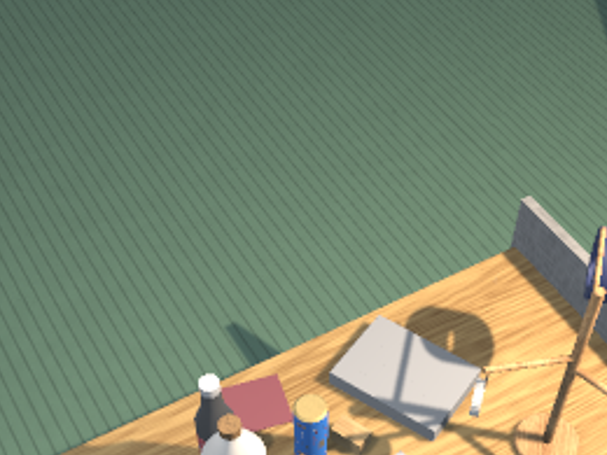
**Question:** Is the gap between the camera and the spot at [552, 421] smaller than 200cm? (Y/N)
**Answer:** Y

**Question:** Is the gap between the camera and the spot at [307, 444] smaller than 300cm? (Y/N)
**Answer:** Y

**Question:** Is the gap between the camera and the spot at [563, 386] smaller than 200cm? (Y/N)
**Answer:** Y

